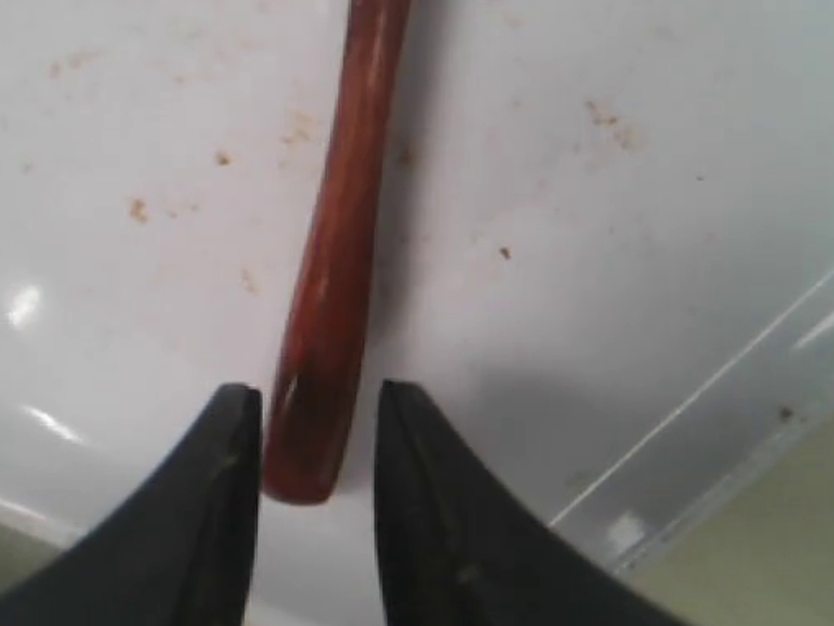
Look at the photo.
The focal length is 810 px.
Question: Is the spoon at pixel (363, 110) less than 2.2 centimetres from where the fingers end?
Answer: nope

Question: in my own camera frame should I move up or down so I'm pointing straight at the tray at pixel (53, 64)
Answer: up

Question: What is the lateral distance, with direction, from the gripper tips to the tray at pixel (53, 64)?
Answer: left 3.9 centimetres

